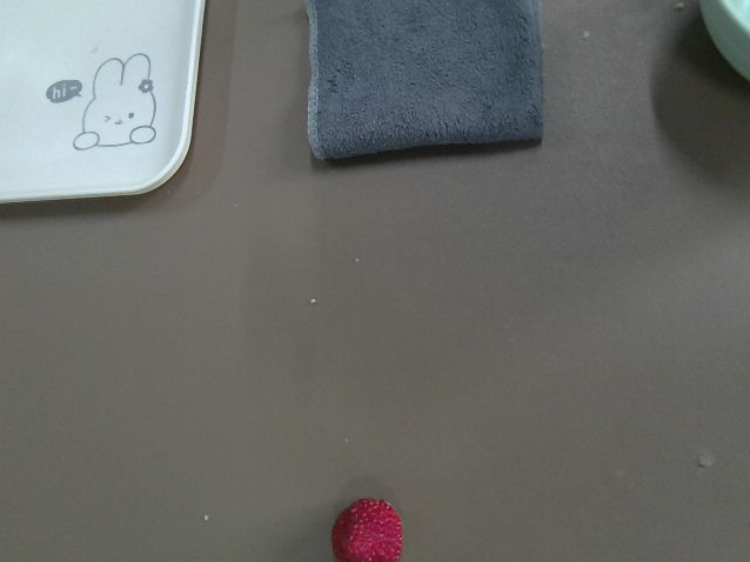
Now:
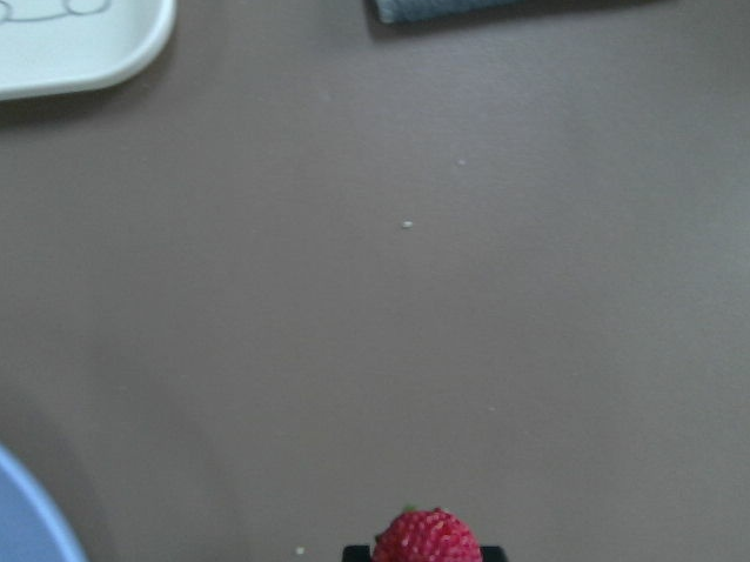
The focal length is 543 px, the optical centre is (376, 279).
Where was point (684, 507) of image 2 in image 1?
[476, 539]
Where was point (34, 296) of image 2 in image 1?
[84, 323]
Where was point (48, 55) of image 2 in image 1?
[115, 168]
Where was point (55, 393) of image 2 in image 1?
[86, 387]
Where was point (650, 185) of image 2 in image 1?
[490, 290]
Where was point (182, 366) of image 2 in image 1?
[160, 380]
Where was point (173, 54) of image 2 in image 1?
[188, 172]
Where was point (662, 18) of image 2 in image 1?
[521, 163]
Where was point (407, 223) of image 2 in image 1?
[313, 300]
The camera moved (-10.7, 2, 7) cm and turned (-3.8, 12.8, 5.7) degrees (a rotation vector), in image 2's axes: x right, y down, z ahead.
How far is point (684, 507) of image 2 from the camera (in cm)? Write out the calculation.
Same point in image 1: (476, 539)
Lens distortion: small
With the camera's turn undone = (476, 539) rotated by (3.8, -12.8, -5.7) degrees = (375, 487)
Shift in x = 375 - 684 = -309 px
Pixels from centre = 375 - 376 = -1 px
Depth = (focal length × move right - pixels from centre × move ahead) / shift = (543 × (-10.7) - (-1) × 7) / (-309) = (-5810.1 - (-7)) / (-309) = -5803.1 / (-309) = 18.8 cm
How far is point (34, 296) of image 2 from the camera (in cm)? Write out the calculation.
Same point in image 1: (84, 323)
Lens distortion: small
With the camera's turn undone = (84, 323) rotated by (3.8, -12.8, -5.7) degrees = (-89, 331)
Shift in x = -89 - 34 = -123 px
Pixels from centre = -89 - 376 = -465 px
Depth = (focal length × move right - pixels from centre × move ahead) / shift = (543 × (-10.7) - (-465) × 7) / (-123) = (-5810.1 - (-3255)) / (-123) = -2555.1 / (-123) = 20.8 cm
